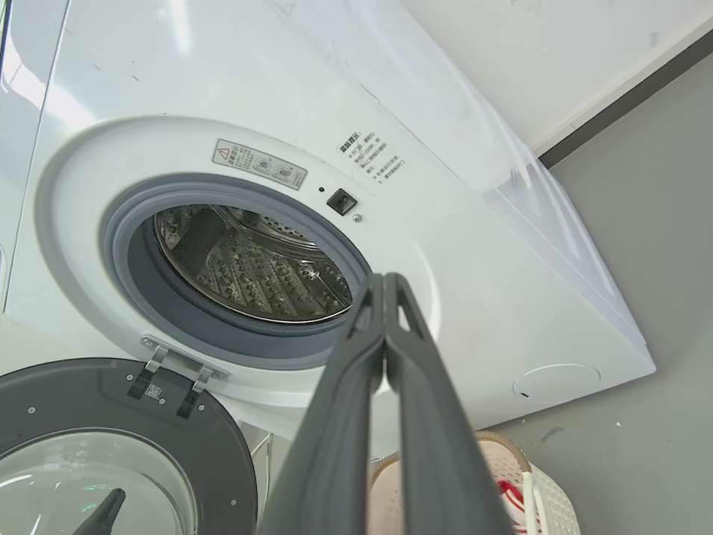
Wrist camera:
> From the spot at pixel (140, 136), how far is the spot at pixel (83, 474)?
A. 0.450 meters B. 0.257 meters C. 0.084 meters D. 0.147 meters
A. 0.450 meters
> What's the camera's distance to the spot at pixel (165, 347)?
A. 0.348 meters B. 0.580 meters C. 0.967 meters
B. 0.580 meters
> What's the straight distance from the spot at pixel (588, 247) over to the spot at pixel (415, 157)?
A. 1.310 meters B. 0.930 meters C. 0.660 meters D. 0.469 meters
D. 0.469 meters
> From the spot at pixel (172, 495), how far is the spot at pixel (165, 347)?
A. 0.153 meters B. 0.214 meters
B. 0.214 meters
